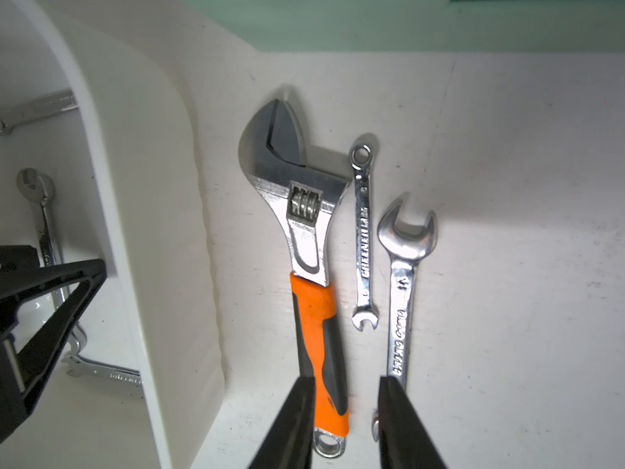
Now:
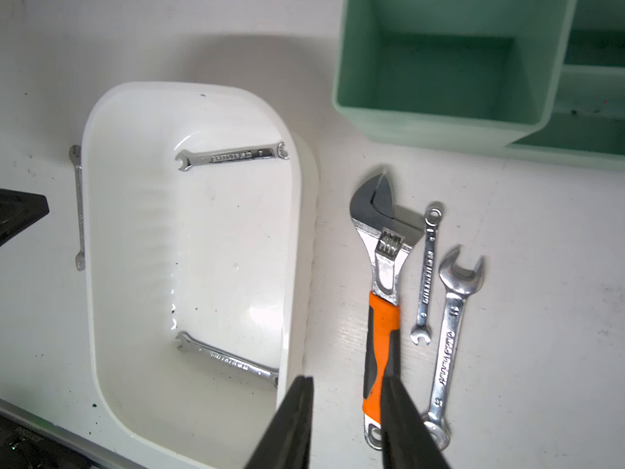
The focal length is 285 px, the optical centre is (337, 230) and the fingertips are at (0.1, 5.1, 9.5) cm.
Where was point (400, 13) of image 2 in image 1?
out of view
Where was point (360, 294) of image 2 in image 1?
[282, 277]
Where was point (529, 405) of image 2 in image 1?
[505, 382]
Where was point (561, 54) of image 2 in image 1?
out of view
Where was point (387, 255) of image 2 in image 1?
[304, 220]
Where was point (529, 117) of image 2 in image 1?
out of view
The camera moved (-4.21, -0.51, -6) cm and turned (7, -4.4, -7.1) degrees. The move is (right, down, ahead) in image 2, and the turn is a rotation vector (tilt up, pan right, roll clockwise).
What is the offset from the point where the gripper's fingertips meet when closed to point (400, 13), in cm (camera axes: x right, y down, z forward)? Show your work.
Same point in image 1: out of view, so can't triangulate
Depth: about 15.8 cm
Right of the camera: about 3.5 cm
Down from the camera: about -11.3 cm
Offset = (right, down, depth) - fingertips = (3.5, -11.3, 15.8) - (0.1, 5.1, 9.5) = (3.4, -16.4, 6.3) cm
Between the fingers? no
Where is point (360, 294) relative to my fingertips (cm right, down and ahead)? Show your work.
Same point in image 1: (282, 277)
Lens distortion: small
Corrected for the turn = (282, 277) rotated by (-7, 4.4, 7.1) degrees = (296, 307)
Disparity in x = 296 - 360 = -64 px
Pixels from centre = 296 - 337 = -41 px
Depth = (focal length * move right - pixels from centre * move ahead) / disparity = (285 * (-4.21) - (-41) * (-6)) / (-64) = (-1199.85 - 246) / (-64) = -1445.85 / (-64) = 22.6 cm
Right of the camera: about 1.9 cm
Down from the camera: about 4.7 cm
Offset = (right, down, depth) - fingertips = (1.9, 4.7, 22.6) - (0.1, 5.1, 9.5) = (1.8, -0.4, 13.1) cm
Between the fingers? no
